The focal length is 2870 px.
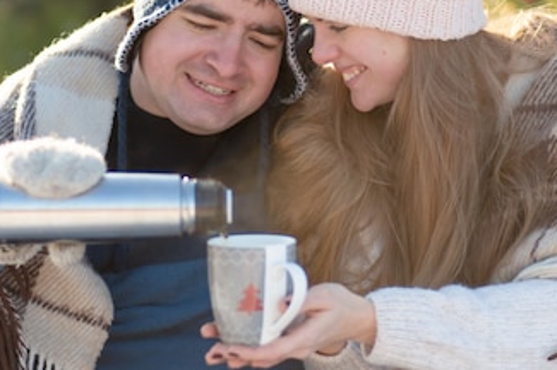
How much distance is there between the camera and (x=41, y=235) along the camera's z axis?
3645 mm

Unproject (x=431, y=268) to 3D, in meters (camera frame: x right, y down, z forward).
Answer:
(0.23, 0.12, 4.29)

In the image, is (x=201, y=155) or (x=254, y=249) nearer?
(x=254, y=249)

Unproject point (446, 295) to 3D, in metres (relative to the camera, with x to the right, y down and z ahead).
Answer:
(0.23, 0.15, 3.98)

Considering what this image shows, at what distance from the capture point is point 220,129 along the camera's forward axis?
476cm

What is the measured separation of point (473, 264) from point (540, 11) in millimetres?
645

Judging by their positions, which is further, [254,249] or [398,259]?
[398,259]

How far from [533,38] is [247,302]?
1.14 meters

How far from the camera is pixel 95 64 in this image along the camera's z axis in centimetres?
476

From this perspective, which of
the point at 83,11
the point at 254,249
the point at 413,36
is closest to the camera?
the point at 254,249

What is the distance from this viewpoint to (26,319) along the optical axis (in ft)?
14.4

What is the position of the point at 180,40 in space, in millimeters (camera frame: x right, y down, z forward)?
(-158, -234, 4636)

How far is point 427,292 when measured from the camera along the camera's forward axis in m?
3.98

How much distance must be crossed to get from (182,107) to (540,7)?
67cm

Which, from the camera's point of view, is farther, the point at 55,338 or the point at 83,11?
the point at 83,11

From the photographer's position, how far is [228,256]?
11.8ft

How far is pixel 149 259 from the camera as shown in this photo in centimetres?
463

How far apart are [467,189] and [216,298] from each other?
0.78 m

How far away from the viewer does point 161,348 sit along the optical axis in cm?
453

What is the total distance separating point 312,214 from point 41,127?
450mm

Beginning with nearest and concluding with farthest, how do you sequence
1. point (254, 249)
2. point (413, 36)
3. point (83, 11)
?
1. point (254, 249)
2. point (413, 36)
3. point (83, 11)

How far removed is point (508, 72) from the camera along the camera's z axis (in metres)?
4.53

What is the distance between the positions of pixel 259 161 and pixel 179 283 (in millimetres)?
362
